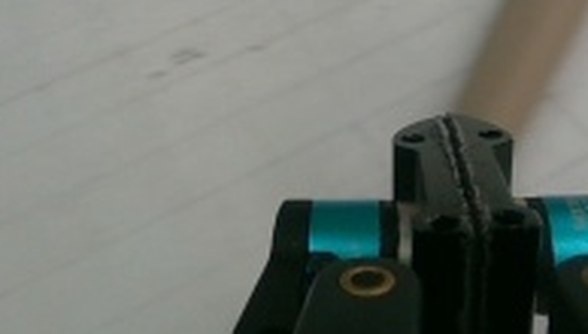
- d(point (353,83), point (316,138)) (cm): 2.0
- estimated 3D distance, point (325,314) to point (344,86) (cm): 11.9
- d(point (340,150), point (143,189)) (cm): 5.0
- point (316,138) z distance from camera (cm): 16.9
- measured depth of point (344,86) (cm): 17.7
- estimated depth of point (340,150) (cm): 16.6
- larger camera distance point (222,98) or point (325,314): point (222,98)
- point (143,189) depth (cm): 17.0
